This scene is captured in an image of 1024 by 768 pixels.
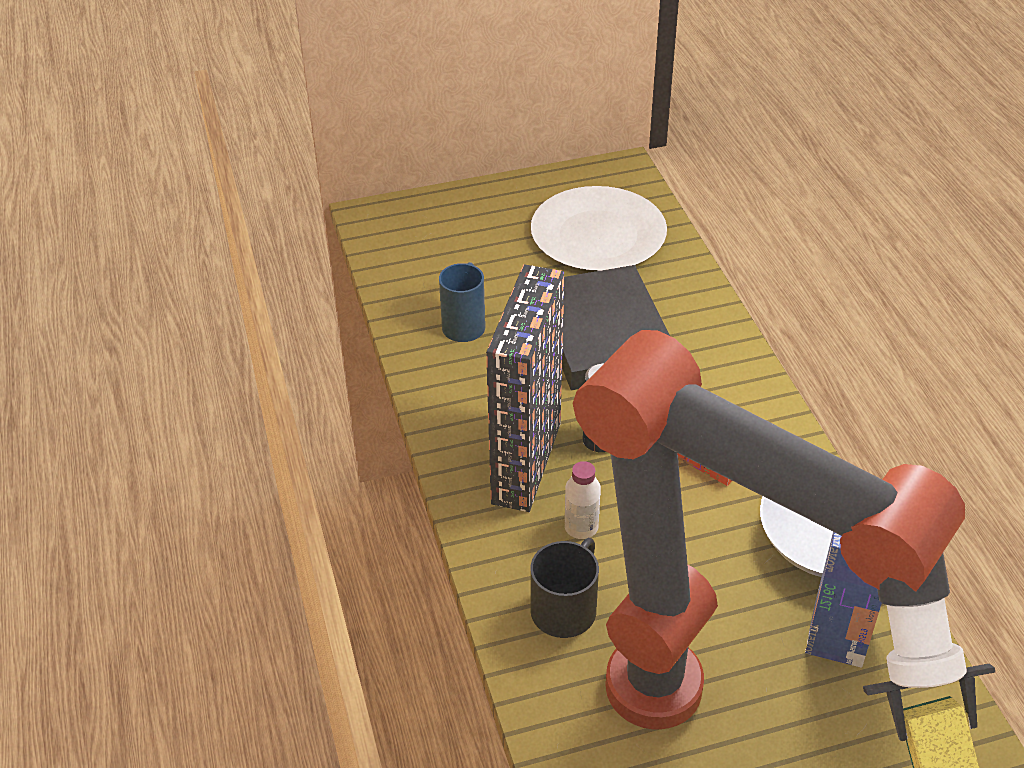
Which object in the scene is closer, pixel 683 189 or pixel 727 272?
pixel 727 272

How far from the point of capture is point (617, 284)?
7.022 feet

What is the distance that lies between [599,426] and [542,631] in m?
0.476

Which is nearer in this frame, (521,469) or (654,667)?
(654,667)

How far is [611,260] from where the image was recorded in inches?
87.89

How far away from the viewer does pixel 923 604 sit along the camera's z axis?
1335mm

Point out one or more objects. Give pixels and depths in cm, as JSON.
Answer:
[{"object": "plate", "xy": [598, 228], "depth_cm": 230.0}]

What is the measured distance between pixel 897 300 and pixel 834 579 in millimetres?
1842

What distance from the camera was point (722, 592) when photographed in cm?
176.1

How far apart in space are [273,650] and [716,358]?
3.509 feet

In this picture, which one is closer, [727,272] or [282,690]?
[282,690]

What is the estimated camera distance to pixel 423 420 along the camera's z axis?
6.519 ft

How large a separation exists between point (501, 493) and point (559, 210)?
662 millimetres

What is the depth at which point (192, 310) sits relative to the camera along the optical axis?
3.278 metres

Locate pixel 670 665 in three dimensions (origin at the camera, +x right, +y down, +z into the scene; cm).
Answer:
(17.7, 31.5, 151.0)

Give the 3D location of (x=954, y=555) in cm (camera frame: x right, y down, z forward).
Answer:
(89.2, 34.6, 272.6)

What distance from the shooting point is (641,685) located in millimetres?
1604

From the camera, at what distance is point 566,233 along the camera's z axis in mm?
2291
